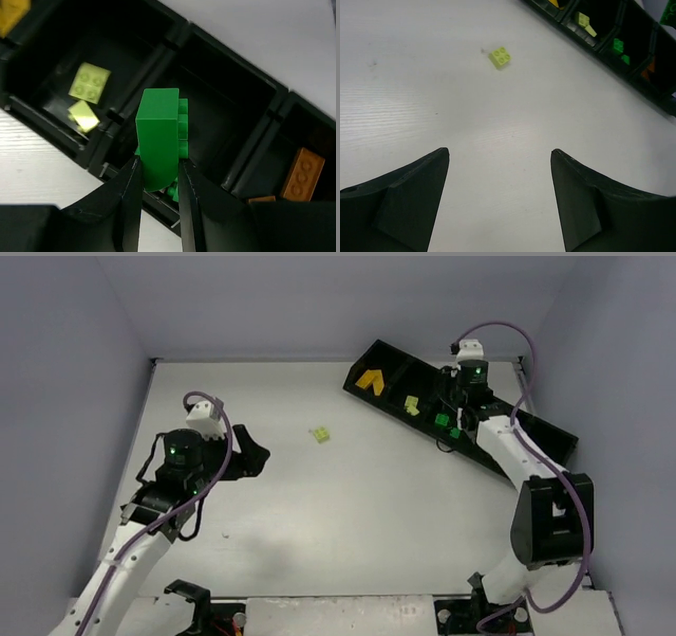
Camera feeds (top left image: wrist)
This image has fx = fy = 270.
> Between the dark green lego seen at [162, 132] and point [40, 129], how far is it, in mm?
199 millimetres
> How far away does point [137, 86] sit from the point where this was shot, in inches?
9.6 inches
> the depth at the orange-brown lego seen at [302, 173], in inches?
12.4 inches
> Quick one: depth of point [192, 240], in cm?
7.8 centimetres
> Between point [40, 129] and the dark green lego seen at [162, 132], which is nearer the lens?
the dark green lego seen at [162, 132]
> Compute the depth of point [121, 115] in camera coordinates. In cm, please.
23.7 centimetres
